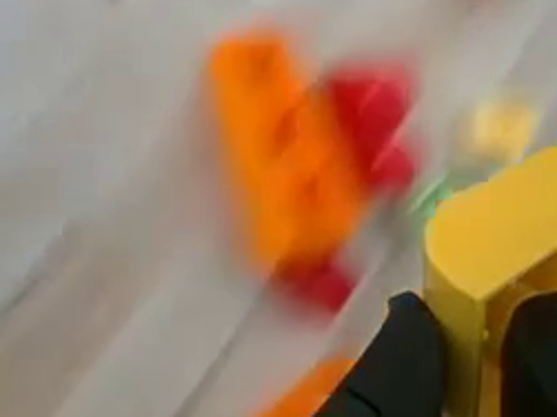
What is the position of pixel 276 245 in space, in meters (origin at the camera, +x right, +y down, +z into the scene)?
(0.000, 0.015, 0.294)

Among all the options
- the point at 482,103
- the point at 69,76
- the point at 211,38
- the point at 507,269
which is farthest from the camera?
the point at 482,103

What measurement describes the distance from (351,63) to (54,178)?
150 millimetres

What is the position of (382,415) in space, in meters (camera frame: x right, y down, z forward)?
(0.010, 0.020, 0.068)

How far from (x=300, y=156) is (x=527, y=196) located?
19.1 cm

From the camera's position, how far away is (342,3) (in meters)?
0.353

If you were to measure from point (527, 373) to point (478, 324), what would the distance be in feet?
0.046

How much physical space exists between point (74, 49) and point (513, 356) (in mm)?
250

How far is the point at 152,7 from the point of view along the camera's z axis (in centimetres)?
30.7

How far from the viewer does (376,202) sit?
36.6 centimetres

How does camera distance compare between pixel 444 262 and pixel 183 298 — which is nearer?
pixel 444 262

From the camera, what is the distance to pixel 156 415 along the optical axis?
1.032 ft

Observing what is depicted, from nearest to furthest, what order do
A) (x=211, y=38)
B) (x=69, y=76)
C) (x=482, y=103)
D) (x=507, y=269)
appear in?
1. (x=507, y=269)
2. (x=69, y=76)
3. (x=211, y=38)
4. (x=482, y=103)

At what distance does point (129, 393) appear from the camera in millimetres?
309

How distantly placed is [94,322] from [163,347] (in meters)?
0.031

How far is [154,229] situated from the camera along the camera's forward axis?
311 millimetres

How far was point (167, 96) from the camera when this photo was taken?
312 mm

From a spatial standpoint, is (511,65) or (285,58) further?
(511,65)

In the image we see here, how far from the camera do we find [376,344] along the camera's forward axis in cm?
8.6

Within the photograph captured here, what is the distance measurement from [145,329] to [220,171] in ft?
0.243

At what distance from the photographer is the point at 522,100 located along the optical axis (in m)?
0.419

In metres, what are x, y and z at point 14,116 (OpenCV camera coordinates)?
(-0.097, -0.034, 0.284)

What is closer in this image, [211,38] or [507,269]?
[507,269]
